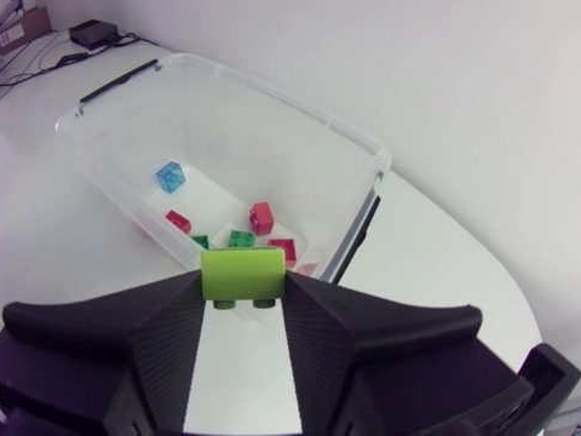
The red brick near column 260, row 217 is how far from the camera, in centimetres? 34.4 centimetres.
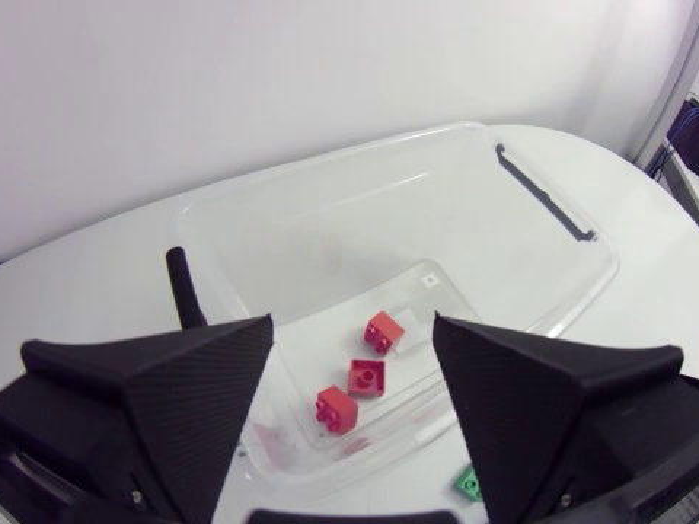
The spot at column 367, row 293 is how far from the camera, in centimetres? 36.9 centimetres.
